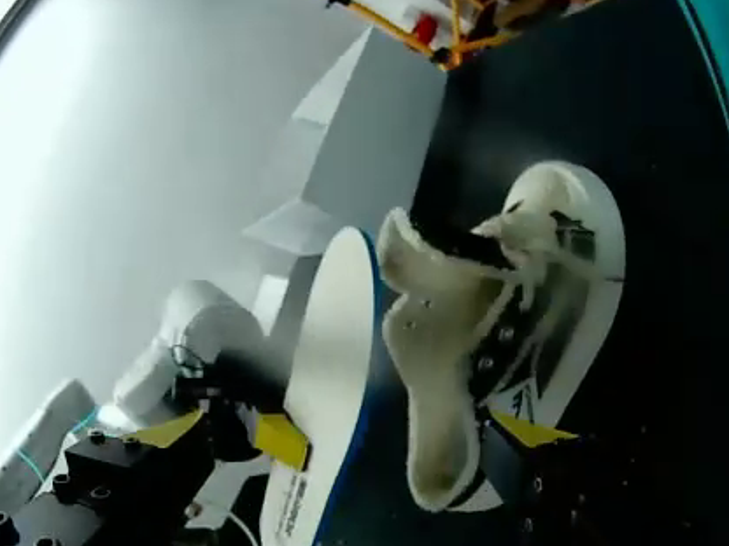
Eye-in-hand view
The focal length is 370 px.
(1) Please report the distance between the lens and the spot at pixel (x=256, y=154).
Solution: 155.8 centimetres
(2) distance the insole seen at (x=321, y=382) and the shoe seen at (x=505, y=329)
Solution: 10.3 centimetres
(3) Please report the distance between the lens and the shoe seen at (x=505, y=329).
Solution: 17.9 centimetres
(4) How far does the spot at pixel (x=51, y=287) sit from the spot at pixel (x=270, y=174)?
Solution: 123.7 centimetres
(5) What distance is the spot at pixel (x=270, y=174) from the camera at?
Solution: 74.2 centimetres
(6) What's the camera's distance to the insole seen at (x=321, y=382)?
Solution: 19.8 centimetres
